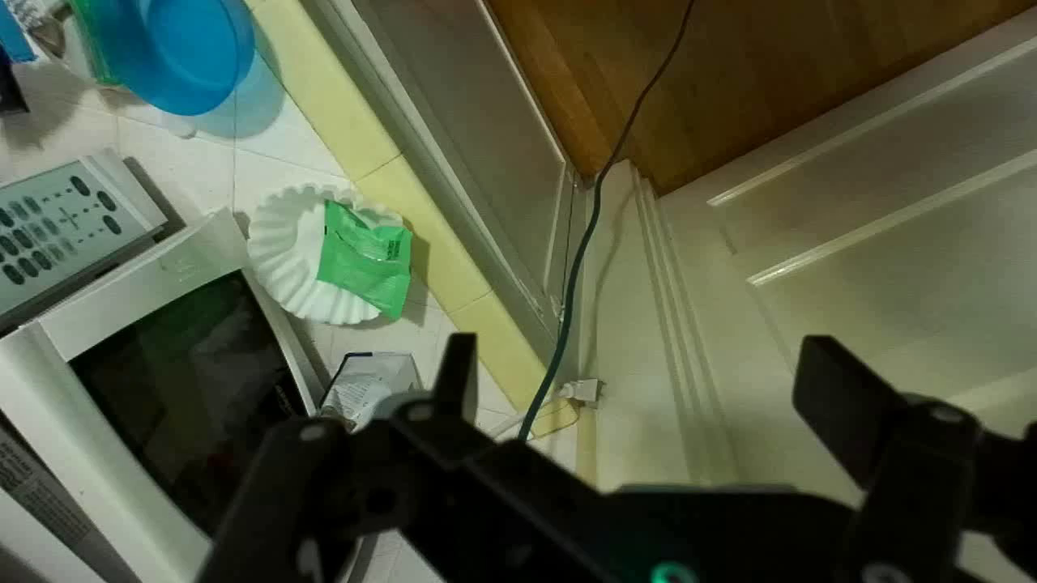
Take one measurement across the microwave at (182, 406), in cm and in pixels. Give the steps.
Real size ≈ 23.3 cm
Opposite edges: (60, 480), (297, 337)
Size in the image = √((297 − 60)² + (480 − 337)²) = 277 px
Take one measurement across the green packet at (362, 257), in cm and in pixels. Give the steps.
Real size ≈ 7.9 cm
Opposite edges: (352, 292), (376, 215)
Size in the image = √((376 − 352)² + (292 − 215)²) = 81 px
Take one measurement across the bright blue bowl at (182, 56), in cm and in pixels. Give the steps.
Real size ≈ 11.1 cm
Opposite edges: (105, 57), (252, 57)
Size in the image = 252 − 105 = 147 px
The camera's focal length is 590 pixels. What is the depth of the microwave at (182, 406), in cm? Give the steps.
Distance from the camera = focal length × real size / size in the image = 590 × 23.3 / 277 = 49.6 cm
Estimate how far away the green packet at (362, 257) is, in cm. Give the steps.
Distance from the camera = focal length × real size / size in the image = 590 × 7.9 / 81 = 57.5 cm
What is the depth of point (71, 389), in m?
0.37
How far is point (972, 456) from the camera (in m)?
0.10
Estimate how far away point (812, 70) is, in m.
1.29
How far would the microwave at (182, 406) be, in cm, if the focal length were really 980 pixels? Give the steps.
Distance from the camera = focal length × real size / size in the image = 980 × 23.3 / 277 = 82.4 cm
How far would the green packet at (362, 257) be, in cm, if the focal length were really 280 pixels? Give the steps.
Distance from the camera = focal length × real size / size in the image = 280 × 7.9 / 81 = 27.3 cm
